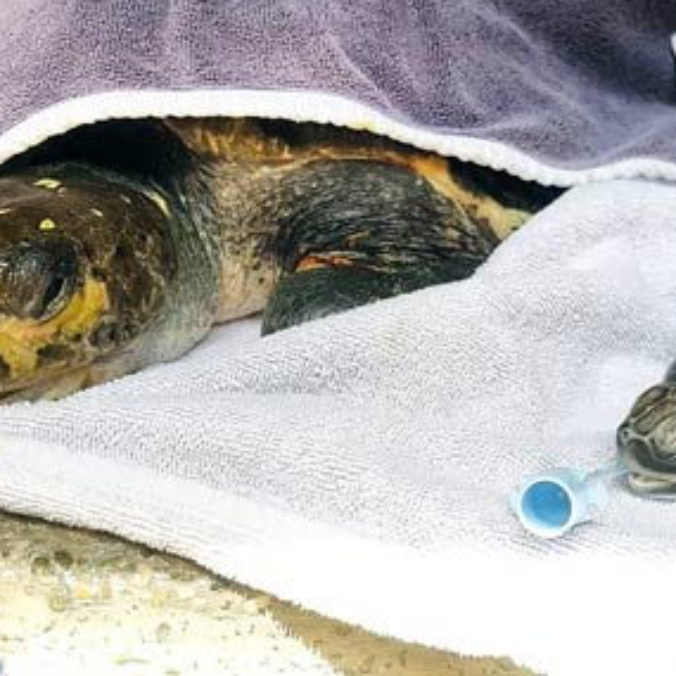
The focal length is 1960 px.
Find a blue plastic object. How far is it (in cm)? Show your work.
Pixel: (563, 499)
Edge pixels: (518, 518), (622, 473)
Size in pixels = √((622 − 518)² + (518 − 473)²) = 113 px
Physical size ≈ 4.2 cm
Depth = focal length × physical size / size in pixels = 1960 × 4.2 / 113 = 72.8 cm
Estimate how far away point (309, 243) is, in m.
0.928
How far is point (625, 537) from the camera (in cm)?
71.9
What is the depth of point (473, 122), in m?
0.951
